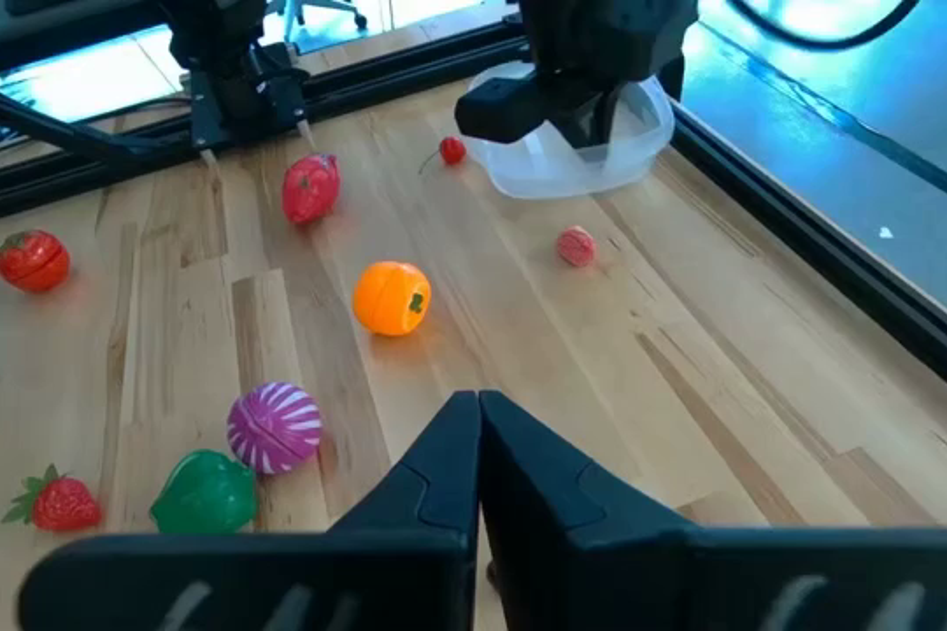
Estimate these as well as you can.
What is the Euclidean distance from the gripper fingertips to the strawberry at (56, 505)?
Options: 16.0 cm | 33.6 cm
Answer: 33.6 cm
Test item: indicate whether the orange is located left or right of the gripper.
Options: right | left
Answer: left
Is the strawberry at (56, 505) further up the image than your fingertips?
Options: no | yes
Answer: no
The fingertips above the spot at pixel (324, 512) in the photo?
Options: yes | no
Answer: yes
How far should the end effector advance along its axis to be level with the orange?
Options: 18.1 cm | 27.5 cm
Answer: 27.5 cm
